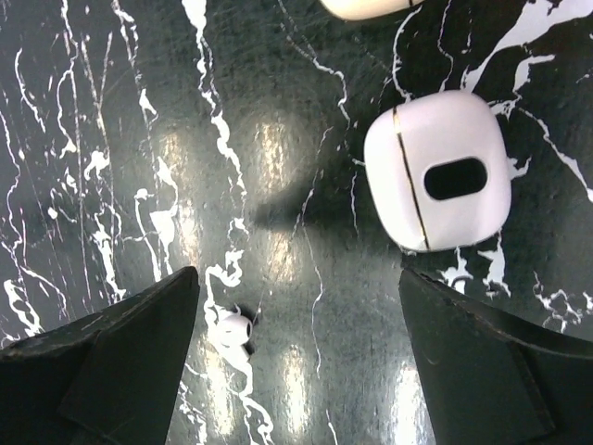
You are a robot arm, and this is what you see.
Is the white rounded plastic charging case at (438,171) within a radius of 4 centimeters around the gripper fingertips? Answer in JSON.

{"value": false}

